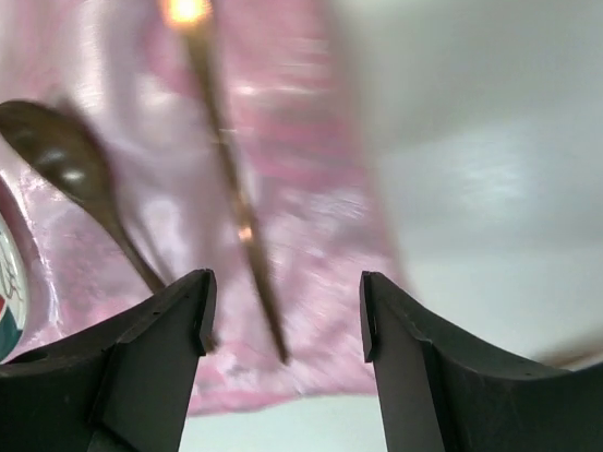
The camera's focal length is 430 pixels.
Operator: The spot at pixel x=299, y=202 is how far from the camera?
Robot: 18.5 centimeters.
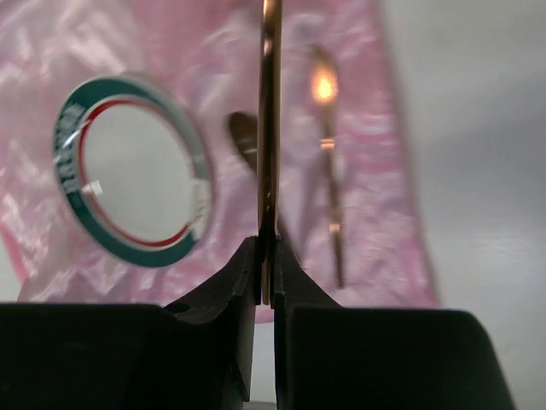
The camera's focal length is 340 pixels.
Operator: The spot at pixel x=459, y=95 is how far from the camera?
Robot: 23.9 centimeters.
